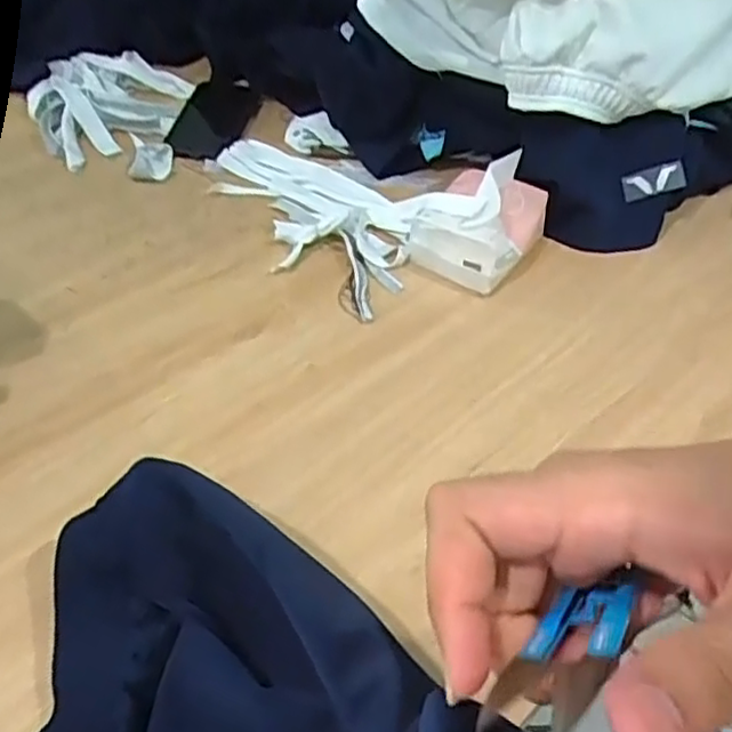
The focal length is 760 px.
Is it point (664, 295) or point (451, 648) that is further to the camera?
point (664, 295)

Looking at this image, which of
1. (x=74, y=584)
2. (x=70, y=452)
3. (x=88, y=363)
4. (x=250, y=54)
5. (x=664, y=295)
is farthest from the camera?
(x=250, y=54)

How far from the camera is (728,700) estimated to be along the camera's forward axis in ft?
0.59

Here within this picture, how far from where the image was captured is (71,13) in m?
0.94

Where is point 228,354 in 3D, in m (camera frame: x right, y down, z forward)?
(-0.114, -0.010, 0.634)

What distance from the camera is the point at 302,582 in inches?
16.14

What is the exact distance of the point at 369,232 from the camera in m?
0.75

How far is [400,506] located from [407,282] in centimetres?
25.0

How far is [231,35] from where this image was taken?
0.91 metres

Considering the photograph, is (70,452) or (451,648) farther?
(70,452)

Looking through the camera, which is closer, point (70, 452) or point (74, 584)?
point (74, 584)

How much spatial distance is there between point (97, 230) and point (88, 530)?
1.266 ft

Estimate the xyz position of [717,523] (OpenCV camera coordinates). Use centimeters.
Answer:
(9.5, 4.2, 20.4)

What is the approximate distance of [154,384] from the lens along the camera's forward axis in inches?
23.64

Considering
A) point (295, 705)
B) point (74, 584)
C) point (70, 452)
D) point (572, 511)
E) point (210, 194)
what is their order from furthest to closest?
1. point (210, 194)
2. point (70, 452)
3. point (74, 584)
4. point (295, 705)
5. point (572, 511)

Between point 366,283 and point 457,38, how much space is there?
26.8cm

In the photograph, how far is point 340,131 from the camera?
849 millimetres

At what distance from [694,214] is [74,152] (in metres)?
0.67

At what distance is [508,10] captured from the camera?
72.1 cm

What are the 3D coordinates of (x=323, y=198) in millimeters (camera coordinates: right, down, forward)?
(-44, -175, 786)

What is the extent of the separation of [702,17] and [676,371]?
39.0 cm

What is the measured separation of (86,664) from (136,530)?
0.250 feet

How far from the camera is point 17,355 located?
0.62 meters
